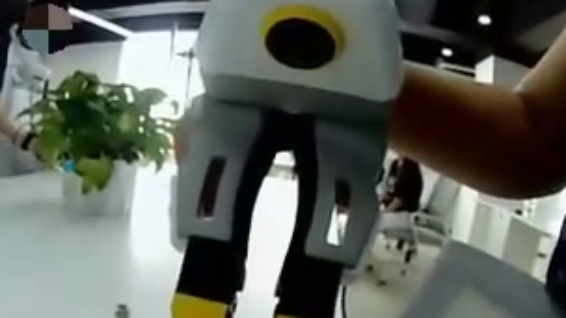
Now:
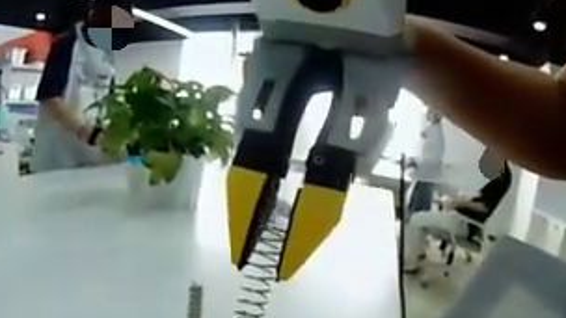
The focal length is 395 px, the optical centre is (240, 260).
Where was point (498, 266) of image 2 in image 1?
[449, 271]
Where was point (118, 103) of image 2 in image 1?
[50, 109]
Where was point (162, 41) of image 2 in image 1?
[101, 42]
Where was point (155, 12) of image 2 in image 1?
[94, 12]
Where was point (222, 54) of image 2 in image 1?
[160, 55]
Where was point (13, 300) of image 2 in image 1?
out of view
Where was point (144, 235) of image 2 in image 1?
[76, 247]
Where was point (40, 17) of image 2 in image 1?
out of view
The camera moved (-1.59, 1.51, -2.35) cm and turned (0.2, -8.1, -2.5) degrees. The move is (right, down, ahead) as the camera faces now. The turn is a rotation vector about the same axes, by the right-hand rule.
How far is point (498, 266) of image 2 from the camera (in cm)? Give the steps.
Match in image 1: (449, 271)
Lens distortion: too large to triangulate
Depth by eye: about 30.1 cm
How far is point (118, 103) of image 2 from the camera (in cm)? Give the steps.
Match in image 1: (50, 109)
Lens distortion: too large to triangulate
Depth by eye: about 84.9 cm
